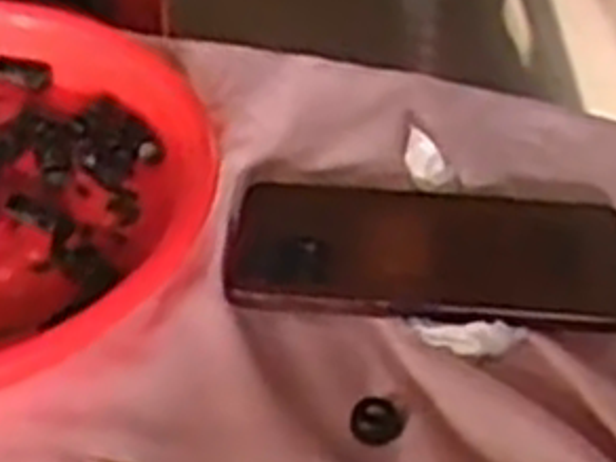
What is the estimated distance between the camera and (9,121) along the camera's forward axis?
65.0cm

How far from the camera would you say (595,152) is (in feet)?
2.105

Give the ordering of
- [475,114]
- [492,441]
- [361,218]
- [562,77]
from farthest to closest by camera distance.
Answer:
[562,77] > [475,114] > [361,218] > [492,441]

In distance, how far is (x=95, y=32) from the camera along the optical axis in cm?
66.6

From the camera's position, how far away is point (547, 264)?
1.877 feet

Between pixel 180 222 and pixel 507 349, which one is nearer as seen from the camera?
pixel 507 349

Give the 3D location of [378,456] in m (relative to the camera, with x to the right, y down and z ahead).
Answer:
(0.026, 0.082, 0.505)

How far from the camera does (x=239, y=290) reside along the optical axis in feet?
1.819

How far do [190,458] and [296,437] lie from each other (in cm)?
3.8

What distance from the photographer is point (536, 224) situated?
594 mm

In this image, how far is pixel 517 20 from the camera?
1792 mm

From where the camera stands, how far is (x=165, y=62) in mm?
660

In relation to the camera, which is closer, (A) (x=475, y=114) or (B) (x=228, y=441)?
(B) (x=228, y=441)

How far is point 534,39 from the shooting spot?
1804 millimetres

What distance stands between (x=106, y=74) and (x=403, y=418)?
9.65 inches

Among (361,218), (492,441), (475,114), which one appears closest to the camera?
(492,441)

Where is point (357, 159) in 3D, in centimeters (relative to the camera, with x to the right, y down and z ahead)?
(2.2, -3.2, 62.9)

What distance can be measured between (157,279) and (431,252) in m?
0.111

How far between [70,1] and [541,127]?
397mm

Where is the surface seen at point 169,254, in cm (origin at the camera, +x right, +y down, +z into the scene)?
(-5.6, 0.9, 57.4)

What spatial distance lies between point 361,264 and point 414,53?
158.8 centimetres

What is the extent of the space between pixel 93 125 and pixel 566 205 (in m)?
0.214

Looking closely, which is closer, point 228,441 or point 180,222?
point 228,441
